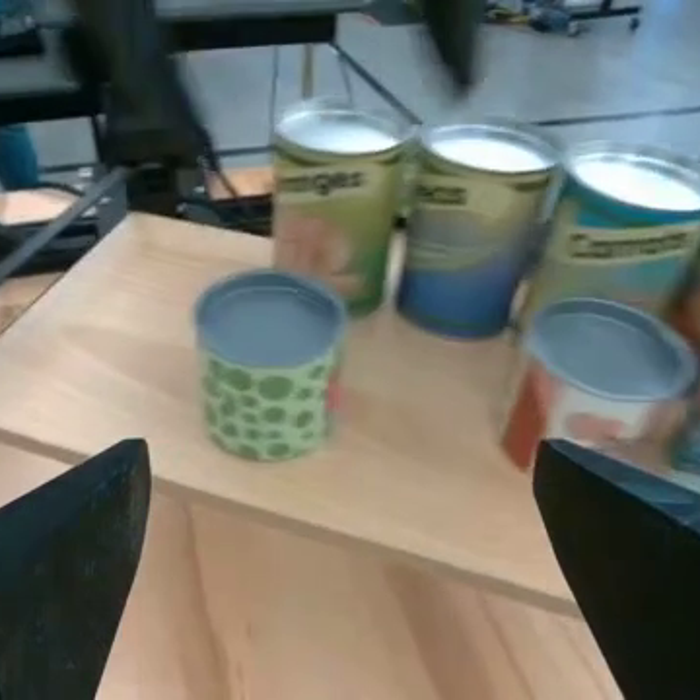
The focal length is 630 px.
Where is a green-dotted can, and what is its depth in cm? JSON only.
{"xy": [269, 314], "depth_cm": 26.2}
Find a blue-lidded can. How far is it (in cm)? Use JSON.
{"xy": [640, 203], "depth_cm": 25.5}
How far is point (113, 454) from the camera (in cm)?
9.8
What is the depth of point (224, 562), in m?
0.396
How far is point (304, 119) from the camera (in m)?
0.308
